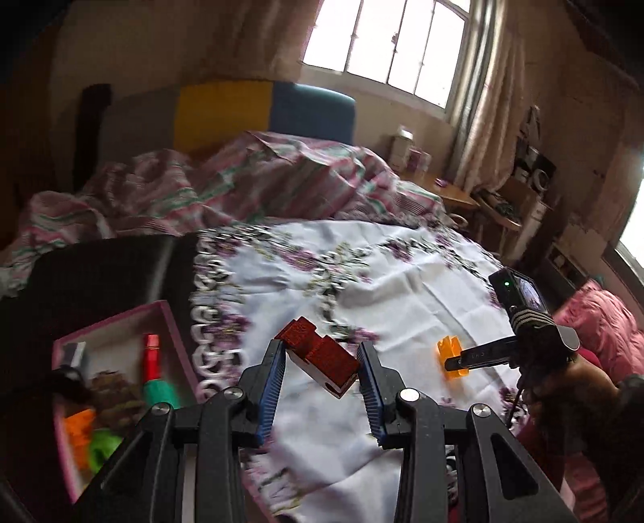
Q: distance camera pixel (358, 198)
(Unit: cm) No need to be exact.
A: 64
Q: Give the 3D distance separating pixel (514, 206) and pixel (403, 162). (Unit: cm) No need to be exact.
A: 118
Q: depth of pixel (419, 133)
(Unit: cm) No need to be exact.
A: 129
